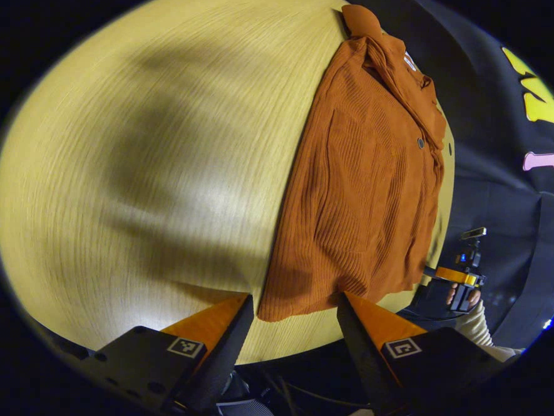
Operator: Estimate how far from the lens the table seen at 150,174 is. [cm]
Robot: 8.7 cm.
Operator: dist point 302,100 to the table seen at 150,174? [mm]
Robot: 113 mm.
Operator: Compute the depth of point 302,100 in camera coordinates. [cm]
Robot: 12.5 cm.
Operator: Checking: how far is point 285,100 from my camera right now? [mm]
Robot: 119 mm.
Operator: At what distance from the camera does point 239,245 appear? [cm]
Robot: 12.0 cm.
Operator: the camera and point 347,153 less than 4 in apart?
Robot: No.
